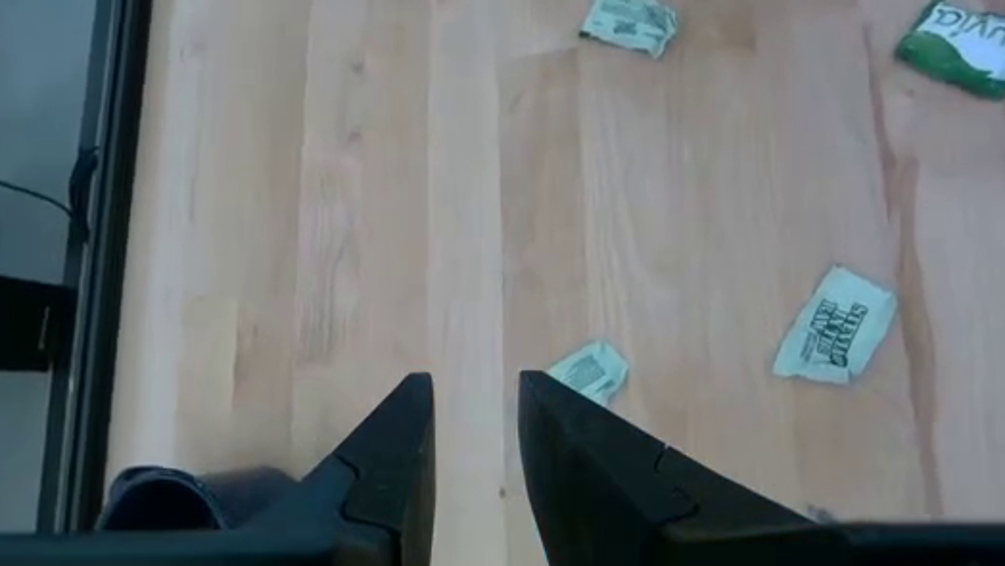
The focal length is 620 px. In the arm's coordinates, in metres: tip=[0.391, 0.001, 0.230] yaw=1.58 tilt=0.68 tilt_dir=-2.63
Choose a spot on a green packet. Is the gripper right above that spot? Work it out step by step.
Green packet: pixel (959, 45)
Going straight down, the gripper lands at: (600, 418)
Error right in the image ≈ 0.174 m
Error up in the image ≈ 0.166 m
Image right, in the arm's axes = (cos(yaw), sin(yaw)) = (cos(1.58), sin(1.58)) = (-0.009, 1.000)
Image up, in the arm's axes = (-sin(yaw), cos(yaw)) = (-1.000, -0.009)
Move = error right · image right + error up · image up = 0.174 · (-0.009, 1.000) + 0.166 · (-1.000, -0.009) = (-0.168, 0.173) m
New position = tip + move = (0.391, 0.001) + (-0.168, 0.173) = (0.223, 0.174) m
Distance to move = √((-0.168)² + 0.173²) = 0.241 m
Lined up (within 0.02 m)? 0.241 ≥ 0.02, so no
